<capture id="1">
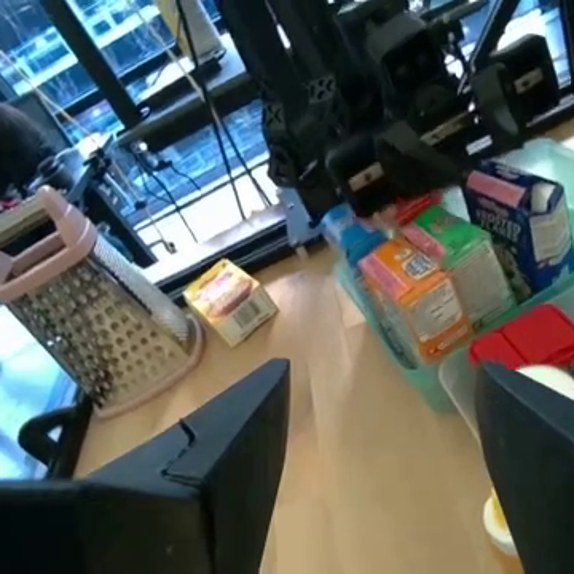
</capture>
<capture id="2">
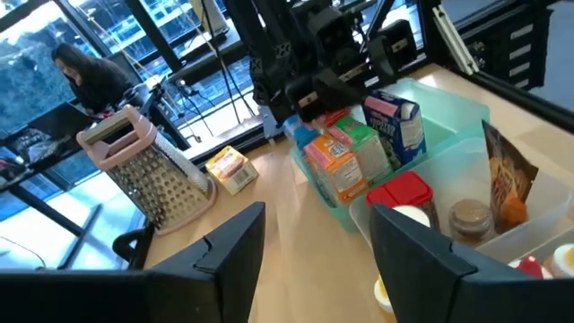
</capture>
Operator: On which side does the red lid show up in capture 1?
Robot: Right.
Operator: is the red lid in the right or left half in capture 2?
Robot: Right.
